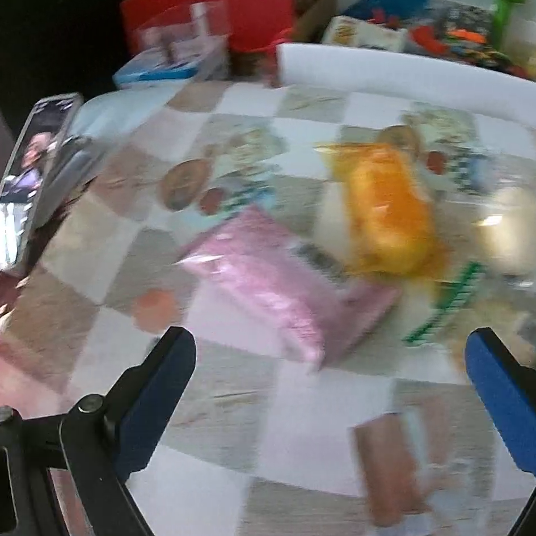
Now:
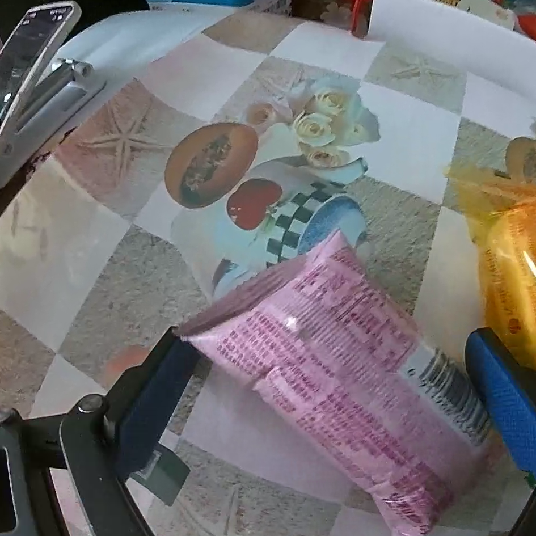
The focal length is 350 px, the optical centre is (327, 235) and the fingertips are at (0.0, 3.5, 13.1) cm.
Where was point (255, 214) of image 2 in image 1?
[215, 207]
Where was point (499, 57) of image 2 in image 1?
[378, 74]
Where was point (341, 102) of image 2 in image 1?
[260, 134]
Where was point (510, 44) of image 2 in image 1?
[387, 62]
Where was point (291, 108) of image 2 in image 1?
[230, 144]
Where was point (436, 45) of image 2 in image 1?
[329, 78]
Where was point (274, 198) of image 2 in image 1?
[224, 196]
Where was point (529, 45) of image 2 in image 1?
[403, 58]
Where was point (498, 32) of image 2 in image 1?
[377, 55]
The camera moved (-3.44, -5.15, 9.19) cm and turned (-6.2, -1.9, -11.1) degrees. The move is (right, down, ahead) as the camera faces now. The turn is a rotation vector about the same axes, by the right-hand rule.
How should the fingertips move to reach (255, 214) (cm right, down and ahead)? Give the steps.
In image 1: (215, 207)
Lens distortion: small
With the camera's turn undone = (215, 207) rotated by (6.2, 1.9, 11.1) degrees = (237, 149)
Parallax in y = 149 - 214 = -65 px
Pixels from centre = 149 - 235 = -86 px
Depth = (focal length * move down - pixels from centre * move ahead) / parallax = (350 * (-5.15) - (-86) * 9.19) / (-65) = (-1802.5 - (-790.34)) / (-65) = -1012.16 / (-65) = 15.6 cm
Right of the camera = (x - centre x) * depth / focal length = (255 - 327) * 15.6 / 350 = -3.2 cm
Down from the camera = (y - centre y) * depth / focal length = (214 - 235) * 15.6 / 350 = -0.9 cm
From the fingertips = (right, down, depth) - fingertips = (-3.2, -0.9, 15.6) - (0.0, 3.5, 13.1) = (-3.2, -4.4, 2.5) cm
Between the fingers? no
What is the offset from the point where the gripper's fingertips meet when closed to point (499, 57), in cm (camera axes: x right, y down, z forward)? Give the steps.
In image 1: (378, 74)
Lens distortion: too large to triangulate
Depth by eye: about 22.1 cm
Right of the camera: about 13.3 cm
Down from the camera: about -13.7 cm
From the fingertips = (right, down, depth) - fingertips = (13.3, -13.7, 22.1) - (0.0, 3.5, 13.1) = (13.3, -17.2, 9.0) cm
Between the fingers? no
